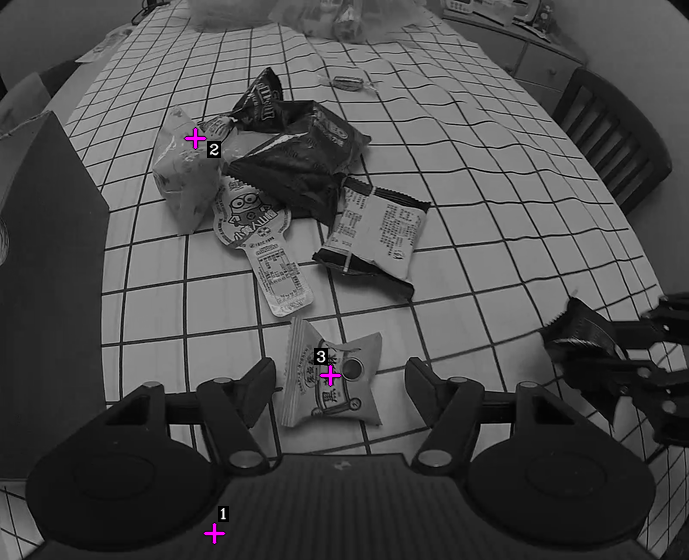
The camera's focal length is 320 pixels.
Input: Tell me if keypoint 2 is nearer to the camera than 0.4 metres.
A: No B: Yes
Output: B
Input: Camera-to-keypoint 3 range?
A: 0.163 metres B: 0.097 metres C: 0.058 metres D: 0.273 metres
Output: A
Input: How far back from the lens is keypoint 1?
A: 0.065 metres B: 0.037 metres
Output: B
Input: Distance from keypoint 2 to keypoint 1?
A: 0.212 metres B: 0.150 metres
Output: A
